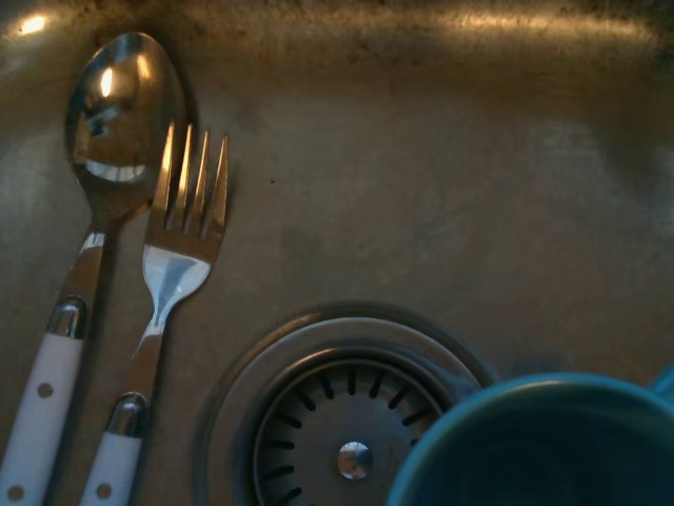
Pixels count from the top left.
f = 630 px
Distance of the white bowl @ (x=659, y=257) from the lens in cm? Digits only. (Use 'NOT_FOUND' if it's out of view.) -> NOT_FOUND
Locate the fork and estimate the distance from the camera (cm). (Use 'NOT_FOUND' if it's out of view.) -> (x=182, y=227), 25.1 cm
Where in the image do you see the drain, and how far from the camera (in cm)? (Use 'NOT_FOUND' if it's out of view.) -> (x=352, y=426), 24.6 cm
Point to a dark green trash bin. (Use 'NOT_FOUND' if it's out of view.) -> NOT_FOUND
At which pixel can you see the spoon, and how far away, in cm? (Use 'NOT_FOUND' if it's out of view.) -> (x=105, y=157), 24.5 cm
